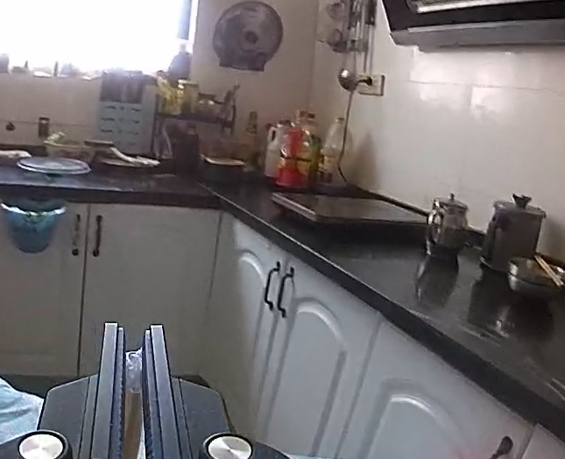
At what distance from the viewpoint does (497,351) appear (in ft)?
2.383

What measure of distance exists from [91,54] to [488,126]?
57.54 inches

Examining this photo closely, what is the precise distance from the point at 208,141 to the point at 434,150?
88.3cm

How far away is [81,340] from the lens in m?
1.569

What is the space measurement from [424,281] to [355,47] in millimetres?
1226

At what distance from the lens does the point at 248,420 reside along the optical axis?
4.752 ft

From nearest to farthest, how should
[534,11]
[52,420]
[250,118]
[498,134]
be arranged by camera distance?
1. [52,420]
2. [534,11]
3. [498,134]
4. [250,118]

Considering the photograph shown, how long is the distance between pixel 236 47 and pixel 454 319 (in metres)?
1.587

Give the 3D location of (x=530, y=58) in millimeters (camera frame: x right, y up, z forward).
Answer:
(680, 425, 1266)

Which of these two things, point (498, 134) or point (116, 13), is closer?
point (498, 134)

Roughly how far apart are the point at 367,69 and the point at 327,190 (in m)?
0.497

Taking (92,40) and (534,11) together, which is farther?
(92,40)

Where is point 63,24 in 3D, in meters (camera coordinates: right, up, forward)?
(-0.815, 0.805, 1.849)

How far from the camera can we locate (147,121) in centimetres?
200.3

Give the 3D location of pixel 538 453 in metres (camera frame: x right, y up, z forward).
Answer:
(0.357, -0.286, 0.612)

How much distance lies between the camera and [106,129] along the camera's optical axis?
194.6cm

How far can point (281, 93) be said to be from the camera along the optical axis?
2.201 meters

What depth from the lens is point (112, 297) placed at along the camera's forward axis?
1.575 meters

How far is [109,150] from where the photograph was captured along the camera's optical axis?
72.88 inches

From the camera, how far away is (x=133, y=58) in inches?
78.31

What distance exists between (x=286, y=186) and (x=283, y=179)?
0.185ft

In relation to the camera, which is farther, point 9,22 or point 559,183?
point 9,22

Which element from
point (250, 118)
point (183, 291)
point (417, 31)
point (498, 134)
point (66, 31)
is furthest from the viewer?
point (250, 118)
